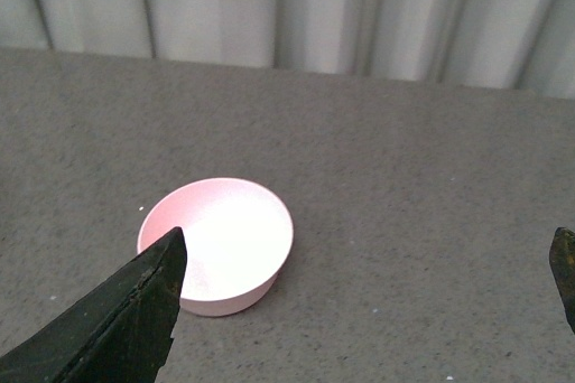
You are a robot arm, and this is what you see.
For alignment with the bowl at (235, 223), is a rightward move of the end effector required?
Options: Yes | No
No

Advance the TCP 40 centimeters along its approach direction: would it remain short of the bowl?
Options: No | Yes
No

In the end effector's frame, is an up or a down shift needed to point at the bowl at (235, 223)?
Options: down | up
down

